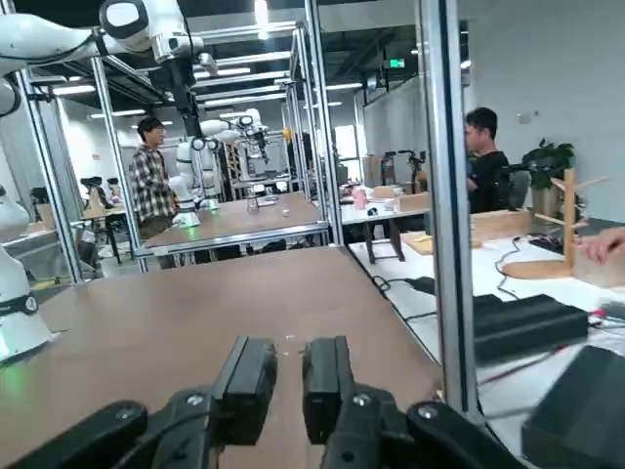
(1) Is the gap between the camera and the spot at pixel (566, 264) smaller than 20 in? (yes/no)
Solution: no
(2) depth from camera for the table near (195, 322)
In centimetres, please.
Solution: 105.4 cm
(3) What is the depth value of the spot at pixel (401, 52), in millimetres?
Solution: 6235 mm
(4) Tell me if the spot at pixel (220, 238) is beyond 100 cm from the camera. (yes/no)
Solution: yes
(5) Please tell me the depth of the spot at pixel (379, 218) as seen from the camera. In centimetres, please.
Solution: 242.6 cm
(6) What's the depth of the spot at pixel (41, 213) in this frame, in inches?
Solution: 166.2 in
